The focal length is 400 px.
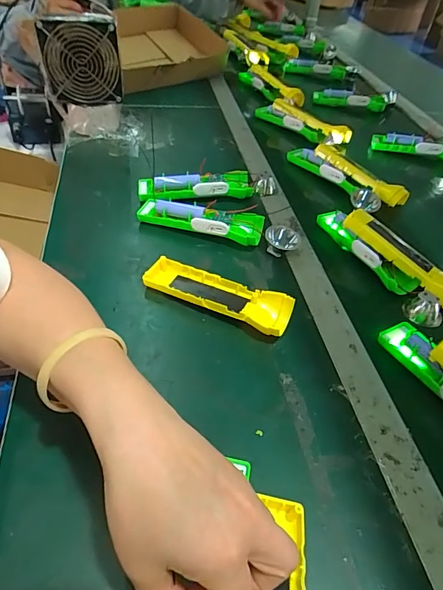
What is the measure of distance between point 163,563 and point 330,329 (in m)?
0.297

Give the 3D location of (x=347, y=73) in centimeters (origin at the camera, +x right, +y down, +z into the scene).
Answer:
(33.3, -58.7, 106.0)

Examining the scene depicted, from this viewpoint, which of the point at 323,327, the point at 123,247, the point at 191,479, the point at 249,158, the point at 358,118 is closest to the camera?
the point at 191,479

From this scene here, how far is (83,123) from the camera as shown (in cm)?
69.0

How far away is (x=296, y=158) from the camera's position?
69.4cm

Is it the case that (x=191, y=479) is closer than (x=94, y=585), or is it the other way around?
(x=191, y=479)

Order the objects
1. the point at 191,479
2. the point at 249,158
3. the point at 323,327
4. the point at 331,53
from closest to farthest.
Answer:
the point at 191,479 < the point at 323,327 < the point at 249,158 < the point at 331,53

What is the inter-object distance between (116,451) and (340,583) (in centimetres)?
18.9

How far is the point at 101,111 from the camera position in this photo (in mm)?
693

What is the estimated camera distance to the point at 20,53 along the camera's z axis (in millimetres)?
1086

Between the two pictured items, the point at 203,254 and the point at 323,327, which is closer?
the point at 323,327

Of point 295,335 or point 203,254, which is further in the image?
point 203,254

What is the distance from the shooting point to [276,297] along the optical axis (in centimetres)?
43.0

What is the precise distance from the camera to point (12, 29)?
0.975m

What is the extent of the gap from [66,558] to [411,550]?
241 millimetres

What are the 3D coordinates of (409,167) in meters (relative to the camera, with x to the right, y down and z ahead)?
(0.373, -0.254, 0.796)

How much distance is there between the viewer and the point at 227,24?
1.217 m

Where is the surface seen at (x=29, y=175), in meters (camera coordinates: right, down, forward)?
(-0.374, -0.232, 0.779)

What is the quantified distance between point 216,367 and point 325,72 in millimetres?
998

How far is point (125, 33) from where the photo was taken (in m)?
1.029

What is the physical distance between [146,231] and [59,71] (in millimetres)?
350

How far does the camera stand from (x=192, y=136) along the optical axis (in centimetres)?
72.6

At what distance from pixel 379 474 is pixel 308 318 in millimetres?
170
